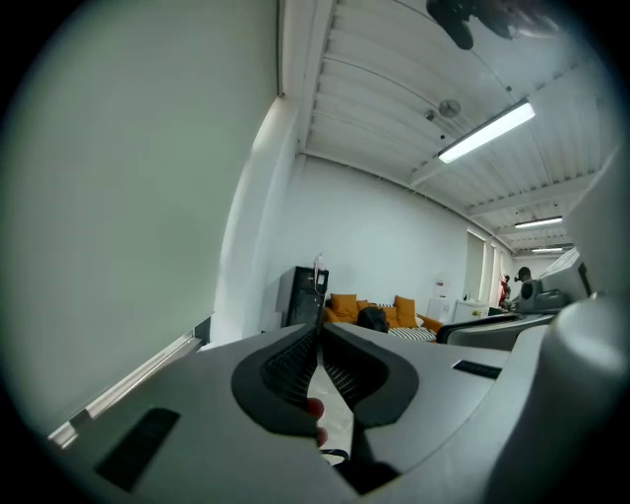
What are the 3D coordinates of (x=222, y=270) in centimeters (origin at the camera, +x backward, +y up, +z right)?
(-86.5, -12.2, -60.3)

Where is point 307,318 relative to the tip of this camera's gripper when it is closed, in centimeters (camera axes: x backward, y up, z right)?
(-147.4, -70.2, -10.8)

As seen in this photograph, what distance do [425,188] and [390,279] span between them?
178.3 centimetres

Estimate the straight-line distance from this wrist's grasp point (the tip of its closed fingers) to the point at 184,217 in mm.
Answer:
664

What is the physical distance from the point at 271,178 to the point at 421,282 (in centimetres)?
271.8

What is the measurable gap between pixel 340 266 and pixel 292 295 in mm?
795

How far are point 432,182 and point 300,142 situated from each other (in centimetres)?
233.0

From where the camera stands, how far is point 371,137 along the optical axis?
63.62 inches

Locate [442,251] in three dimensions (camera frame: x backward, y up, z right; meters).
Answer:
(-2.358, -0.004, 2.417)

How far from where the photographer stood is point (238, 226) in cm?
89.5

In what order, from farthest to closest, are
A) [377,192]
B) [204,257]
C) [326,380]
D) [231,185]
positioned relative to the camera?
[377,192] → [326,380] → [231,185] → [204,257]

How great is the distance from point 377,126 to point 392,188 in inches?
42.53

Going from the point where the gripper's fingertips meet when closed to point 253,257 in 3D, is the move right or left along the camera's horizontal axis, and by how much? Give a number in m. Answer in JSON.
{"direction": "left", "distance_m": 0.414}

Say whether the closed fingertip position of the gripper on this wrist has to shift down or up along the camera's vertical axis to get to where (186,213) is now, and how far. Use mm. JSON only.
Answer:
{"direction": "up", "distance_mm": 206}

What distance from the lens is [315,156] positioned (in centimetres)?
197.0

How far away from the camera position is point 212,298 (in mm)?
790

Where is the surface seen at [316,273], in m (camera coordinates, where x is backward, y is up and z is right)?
(-1.628, -0.242, 0.000)

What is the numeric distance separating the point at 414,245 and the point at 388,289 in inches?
35.20

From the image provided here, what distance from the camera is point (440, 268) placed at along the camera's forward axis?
7.661 feet

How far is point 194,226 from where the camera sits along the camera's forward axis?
544mm

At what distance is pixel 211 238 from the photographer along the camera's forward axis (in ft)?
2.319

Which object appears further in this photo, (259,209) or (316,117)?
(316,117)

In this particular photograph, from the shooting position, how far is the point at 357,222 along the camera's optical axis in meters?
2.106

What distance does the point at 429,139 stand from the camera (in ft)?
4.361

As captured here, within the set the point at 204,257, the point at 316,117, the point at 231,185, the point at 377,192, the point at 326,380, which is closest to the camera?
the point at 204,257

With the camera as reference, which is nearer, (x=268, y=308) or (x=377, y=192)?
(x=268, y=308)

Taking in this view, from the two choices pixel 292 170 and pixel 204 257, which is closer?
pixel 204 257
